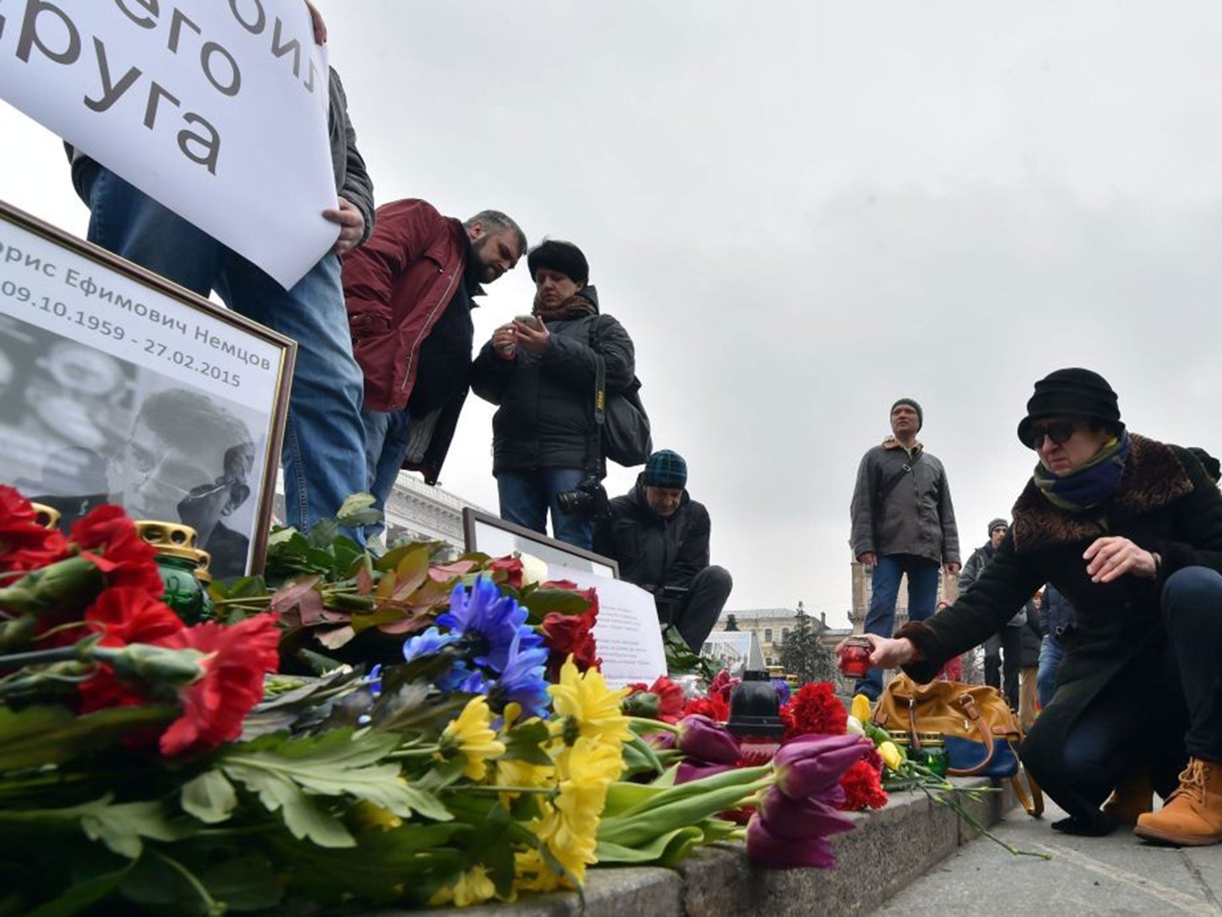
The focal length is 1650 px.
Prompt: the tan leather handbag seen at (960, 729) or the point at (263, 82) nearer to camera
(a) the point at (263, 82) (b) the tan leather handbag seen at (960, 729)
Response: a

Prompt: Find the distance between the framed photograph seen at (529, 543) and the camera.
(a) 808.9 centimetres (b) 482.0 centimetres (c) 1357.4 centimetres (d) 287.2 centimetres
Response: d

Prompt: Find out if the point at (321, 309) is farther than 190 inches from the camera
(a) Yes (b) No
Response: b

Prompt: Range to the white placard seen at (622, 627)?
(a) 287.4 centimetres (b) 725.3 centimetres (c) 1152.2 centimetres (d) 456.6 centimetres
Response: a

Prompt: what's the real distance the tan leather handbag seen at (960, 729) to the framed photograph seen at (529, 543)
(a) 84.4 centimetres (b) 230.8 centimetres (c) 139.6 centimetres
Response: c

